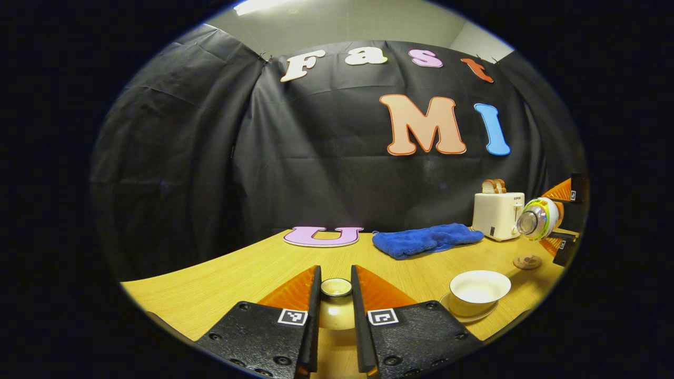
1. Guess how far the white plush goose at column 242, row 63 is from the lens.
no white plush goose in view
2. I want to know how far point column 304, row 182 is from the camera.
about 82.2 centimeters
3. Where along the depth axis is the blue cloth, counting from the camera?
about 40.6 centimeters
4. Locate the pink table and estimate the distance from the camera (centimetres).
not in view
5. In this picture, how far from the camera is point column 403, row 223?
about 73.8 centimeters
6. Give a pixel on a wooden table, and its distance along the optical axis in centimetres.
column 253, row 268, 31.3 centimeters
